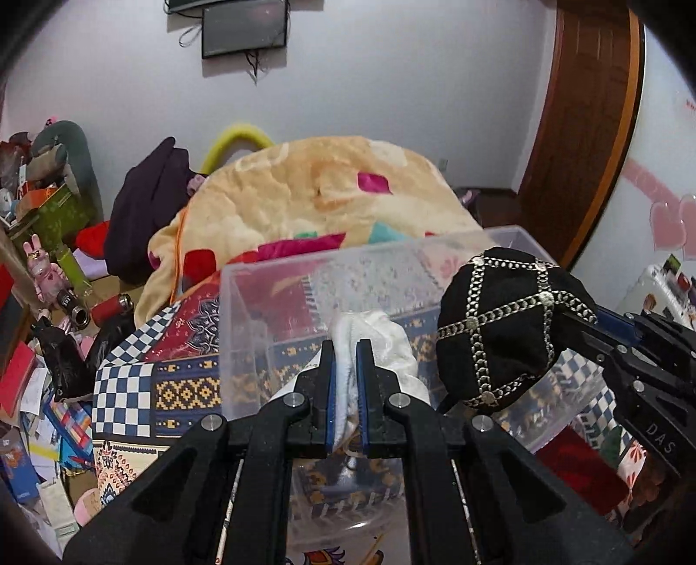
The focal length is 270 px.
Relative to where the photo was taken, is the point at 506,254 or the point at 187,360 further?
the point at 187,360

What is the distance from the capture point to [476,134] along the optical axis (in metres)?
1.526

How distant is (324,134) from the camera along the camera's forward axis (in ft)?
4.270

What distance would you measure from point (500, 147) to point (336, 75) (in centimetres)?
136.0

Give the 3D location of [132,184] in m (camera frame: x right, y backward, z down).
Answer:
(-0.625, -0.548, -0.280)

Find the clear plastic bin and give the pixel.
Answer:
(244,278)

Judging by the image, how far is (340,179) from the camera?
0.613m

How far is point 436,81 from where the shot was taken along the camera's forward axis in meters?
1.198

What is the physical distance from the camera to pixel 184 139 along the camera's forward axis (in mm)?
1045

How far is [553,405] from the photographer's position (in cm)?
16.5

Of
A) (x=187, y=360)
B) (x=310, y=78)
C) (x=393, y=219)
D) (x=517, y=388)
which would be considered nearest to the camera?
(x=517, y=388)

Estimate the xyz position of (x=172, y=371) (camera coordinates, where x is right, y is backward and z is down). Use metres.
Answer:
(-0.149, -0.182, 0.077)

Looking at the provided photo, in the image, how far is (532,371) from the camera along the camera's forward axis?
0.383 ft

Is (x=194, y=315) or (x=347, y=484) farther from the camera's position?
(x=194, y=315)

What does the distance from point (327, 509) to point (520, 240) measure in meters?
0.266

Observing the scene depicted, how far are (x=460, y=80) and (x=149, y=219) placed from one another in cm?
175.2

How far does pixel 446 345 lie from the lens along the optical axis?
0.162 meters

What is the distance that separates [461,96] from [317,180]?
4.593ft
